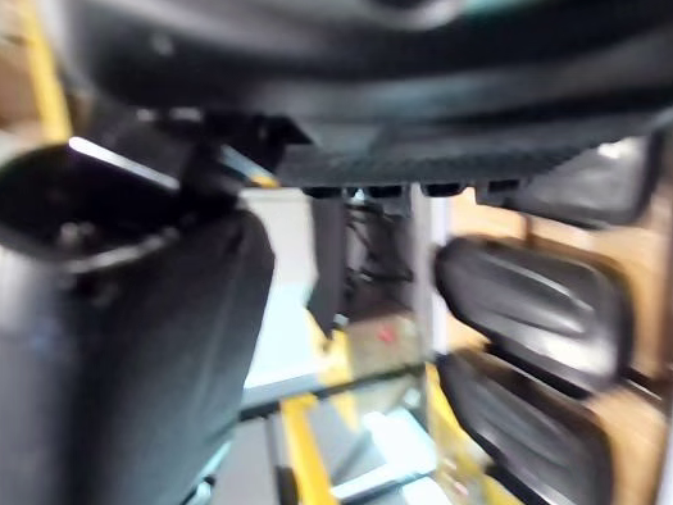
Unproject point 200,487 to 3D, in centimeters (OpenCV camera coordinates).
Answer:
(-2.7, 4.8, 8.0)

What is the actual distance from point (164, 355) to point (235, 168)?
0.032 m

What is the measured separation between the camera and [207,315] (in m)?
0.067

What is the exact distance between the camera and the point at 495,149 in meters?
0.062

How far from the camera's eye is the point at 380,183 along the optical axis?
0.086m

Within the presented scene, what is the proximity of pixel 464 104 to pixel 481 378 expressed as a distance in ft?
1.827

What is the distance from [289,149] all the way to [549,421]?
19.13 inches

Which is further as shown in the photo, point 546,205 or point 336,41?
point 546,205

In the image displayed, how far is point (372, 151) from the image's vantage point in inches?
2.62

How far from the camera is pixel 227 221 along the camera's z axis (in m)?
0.067

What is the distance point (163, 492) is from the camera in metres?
0.070

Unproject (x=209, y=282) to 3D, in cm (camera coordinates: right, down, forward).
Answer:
(-2.1, 0.5, 6.5)

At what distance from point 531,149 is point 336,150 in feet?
0.105

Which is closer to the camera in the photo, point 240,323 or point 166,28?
point 166,28

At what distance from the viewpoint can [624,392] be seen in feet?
1.135

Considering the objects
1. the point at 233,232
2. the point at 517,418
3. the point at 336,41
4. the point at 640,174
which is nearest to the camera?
the point at 336,41

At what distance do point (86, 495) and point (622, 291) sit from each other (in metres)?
0.400

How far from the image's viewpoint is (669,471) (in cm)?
31.6

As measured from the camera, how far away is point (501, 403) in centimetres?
49.3

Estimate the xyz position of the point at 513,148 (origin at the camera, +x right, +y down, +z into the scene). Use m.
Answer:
(0.028, -0.017, 0.060)

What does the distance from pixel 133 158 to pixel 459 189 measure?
71 mm

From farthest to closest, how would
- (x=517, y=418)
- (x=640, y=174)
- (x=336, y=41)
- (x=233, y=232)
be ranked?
(x=517, y=418) → (x=640, y=174) → (x=233, y=232) → (x=336, y=41)
